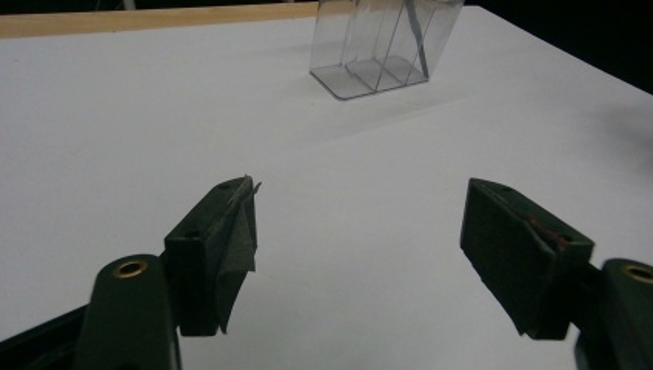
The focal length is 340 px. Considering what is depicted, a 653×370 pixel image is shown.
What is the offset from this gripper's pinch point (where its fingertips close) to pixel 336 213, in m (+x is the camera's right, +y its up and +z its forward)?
(-0.003, -0.011, 0.108)

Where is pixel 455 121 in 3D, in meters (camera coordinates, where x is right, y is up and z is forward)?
(0.125, 0.063, 0.326)

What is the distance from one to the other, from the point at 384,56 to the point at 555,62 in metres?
0.336

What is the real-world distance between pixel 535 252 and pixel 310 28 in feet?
1.338

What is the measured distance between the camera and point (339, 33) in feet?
0.924

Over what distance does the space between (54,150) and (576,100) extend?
524mm

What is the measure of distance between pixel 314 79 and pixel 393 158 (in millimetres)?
122

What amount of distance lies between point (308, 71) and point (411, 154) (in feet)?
0.465

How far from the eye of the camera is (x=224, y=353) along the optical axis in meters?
0.153

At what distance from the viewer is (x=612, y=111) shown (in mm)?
402

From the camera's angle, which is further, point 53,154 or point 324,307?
point 53,154

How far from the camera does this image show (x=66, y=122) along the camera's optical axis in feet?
0.765

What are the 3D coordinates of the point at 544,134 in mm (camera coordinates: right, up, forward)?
(222, 52, 338)

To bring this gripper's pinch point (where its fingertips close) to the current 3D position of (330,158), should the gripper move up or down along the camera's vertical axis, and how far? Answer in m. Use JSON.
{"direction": "up", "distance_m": 0.028}

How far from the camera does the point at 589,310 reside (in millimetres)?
68

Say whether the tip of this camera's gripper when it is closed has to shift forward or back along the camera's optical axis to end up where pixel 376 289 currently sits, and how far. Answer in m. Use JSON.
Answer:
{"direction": "forward", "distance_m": 0.076}

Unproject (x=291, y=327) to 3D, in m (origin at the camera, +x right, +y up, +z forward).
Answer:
(-0.017, -0.071, 0.166)

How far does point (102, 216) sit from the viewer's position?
189 mm

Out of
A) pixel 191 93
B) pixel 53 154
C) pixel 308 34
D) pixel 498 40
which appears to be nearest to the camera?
pixel 53 154

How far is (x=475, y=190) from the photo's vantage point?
95 millimetres

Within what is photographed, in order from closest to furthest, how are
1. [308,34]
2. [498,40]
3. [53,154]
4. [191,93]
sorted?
[53,154]
[191,93]
[308,34]
[498,40]

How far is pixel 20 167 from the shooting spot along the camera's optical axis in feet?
0.659

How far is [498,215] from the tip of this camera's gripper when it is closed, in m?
0.045

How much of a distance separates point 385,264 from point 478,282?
5.9 cm

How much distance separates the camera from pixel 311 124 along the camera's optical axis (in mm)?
282

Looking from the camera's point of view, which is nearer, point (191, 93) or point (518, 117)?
point (191, 93)
